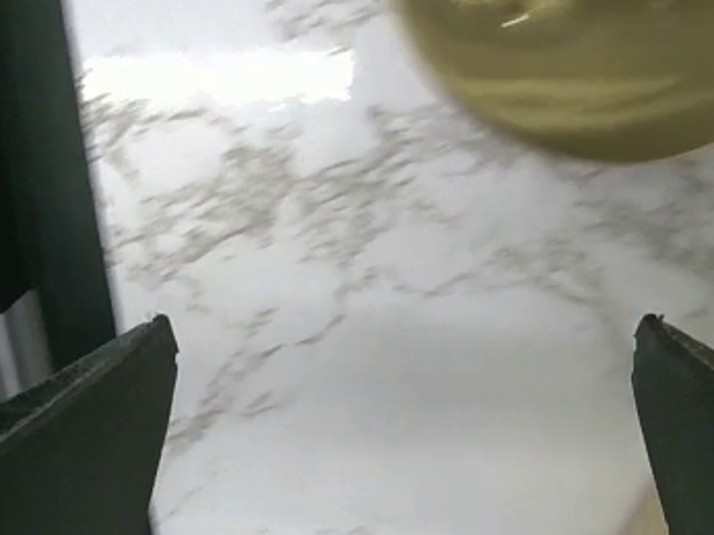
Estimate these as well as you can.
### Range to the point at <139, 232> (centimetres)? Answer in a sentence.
The range from the camera to the point at <139, 232> is 24.1 cm.

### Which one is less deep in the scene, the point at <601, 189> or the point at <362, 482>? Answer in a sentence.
Looking at the point at <601, 189> and the point at <362, 482>, the camera sits closer to the point at <601, 189>.

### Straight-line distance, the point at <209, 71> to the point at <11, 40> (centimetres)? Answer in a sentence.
As the crow flies, the point at <209, 71> to the point at <11, 40> is 6.3 cm.

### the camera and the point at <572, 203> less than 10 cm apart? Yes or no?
no

